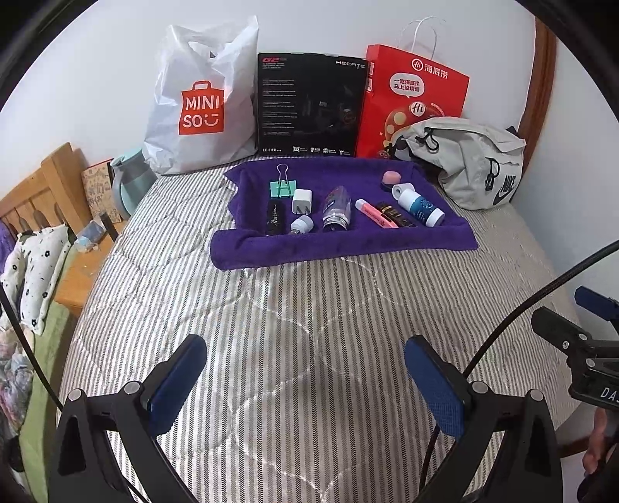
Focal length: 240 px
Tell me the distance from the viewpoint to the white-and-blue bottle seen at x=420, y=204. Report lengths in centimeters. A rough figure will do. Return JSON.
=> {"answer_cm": 33}
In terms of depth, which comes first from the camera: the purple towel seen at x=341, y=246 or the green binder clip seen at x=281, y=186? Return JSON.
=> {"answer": "purple towel"}
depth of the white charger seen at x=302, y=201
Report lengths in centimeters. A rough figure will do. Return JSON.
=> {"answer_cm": 33}
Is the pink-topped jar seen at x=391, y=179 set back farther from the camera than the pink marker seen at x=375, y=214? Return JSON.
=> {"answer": true}
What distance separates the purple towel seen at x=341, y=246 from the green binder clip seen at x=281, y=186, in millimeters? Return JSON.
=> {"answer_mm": 154}
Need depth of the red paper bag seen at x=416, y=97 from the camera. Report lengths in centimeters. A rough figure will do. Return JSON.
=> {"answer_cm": 34}
